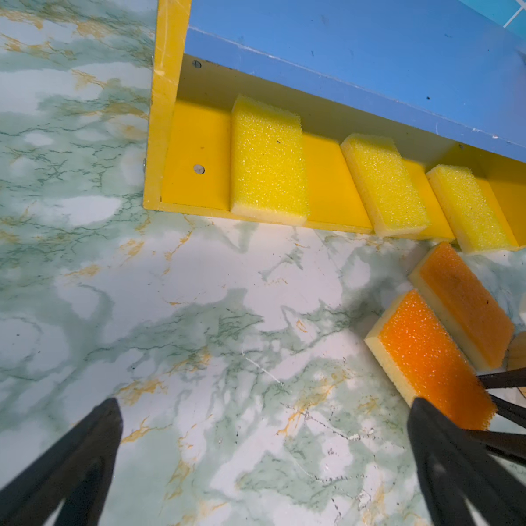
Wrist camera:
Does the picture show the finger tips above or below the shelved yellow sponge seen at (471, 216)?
In the picture, the finger tips are below the shelved yellow sponge seen at (471, 216).
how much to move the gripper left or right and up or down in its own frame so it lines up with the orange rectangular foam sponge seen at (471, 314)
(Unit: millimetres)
The gripper should go 226 mm right and 114 mm down.
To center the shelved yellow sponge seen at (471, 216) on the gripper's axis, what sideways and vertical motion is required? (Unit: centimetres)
To line the gripper up with the shelved yellow sponge seen at (471, 216) in its own frame, it should move 26.7 cm right and 4.7 cm down.
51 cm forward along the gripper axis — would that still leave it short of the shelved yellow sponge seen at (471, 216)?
nope
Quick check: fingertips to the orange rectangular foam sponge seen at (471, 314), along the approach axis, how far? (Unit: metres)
Approx. 0.186 m.
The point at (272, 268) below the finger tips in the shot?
Nope.
